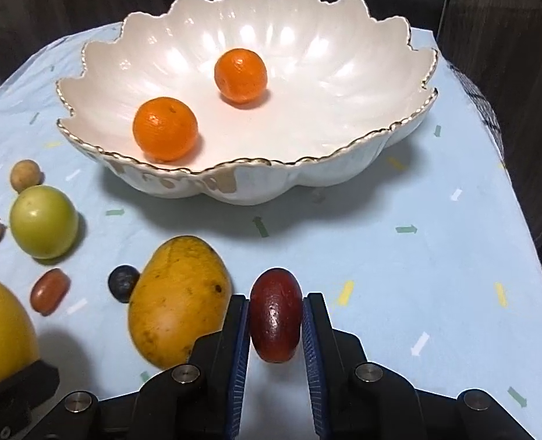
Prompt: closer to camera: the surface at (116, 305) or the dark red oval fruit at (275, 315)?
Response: dark red oval fruit at (275, 315)

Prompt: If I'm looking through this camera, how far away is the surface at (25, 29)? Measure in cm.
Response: 47.2

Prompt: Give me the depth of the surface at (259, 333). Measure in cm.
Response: 11.3

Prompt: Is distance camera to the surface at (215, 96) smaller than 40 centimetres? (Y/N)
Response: Y.

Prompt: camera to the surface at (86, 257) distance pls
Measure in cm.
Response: 20.6

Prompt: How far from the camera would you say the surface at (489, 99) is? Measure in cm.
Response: 45.0

